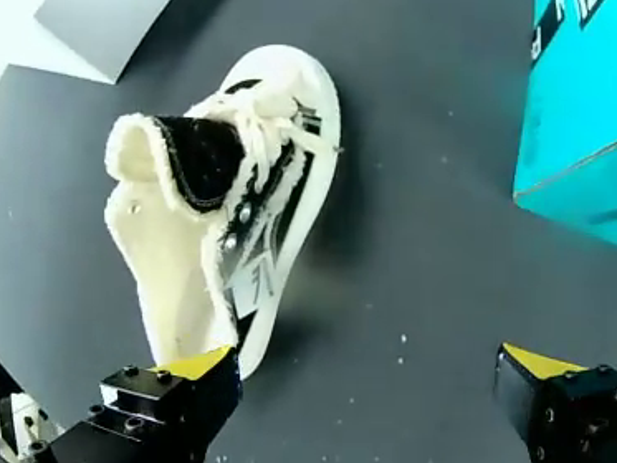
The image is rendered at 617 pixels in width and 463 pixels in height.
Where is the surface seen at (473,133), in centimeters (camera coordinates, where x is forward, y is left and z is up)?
(24.6, -12.8, 7.9)

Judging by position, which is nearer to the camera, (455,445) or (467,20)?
(455,445)

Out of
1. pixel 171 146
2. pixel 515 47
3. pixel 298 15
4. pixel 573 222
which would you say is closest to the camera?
pixel 171 146

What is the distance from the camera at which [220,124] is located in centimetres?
19.1

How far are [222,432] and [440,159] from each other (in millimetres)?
285

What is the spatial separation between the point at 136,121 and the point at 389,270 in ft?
0.624

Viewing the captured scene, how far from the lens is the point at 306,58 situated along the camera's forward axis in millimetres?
226

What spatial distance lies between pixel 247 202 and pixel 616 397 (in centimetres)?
17.8

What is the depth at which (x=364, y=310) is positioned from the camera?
246 millimetres

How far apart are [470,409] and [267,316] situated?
0.559 feet

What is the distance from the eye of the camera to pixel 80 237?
0.987 ft

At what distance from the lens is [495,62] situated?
0.249 m

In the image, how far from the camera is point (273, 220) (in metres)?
0.214

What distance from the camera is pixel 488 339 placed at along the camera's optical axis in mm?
227

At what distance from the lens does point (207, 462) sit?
255 millimetres

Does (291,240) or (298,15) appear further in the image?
(298,15)

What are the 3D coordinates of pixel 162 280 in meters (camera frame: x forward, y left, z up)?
(0.222, 0.100, -0.032)

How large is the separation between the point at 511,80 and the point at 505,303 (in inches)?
7.52

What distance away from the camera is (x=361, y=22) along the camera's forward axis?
0.903 feet

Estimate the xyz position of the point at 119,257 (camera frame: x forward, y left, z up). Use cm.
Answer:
(28.9, 17.5, -2.3)

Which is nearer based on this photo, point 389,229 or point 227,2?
point 389,229

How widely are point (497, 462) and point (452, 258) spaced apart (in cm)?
18.2

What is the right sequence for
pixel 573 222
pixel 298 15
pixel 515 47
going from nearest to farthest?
pixel 573 222
pixel 515 47
pixel 298 15
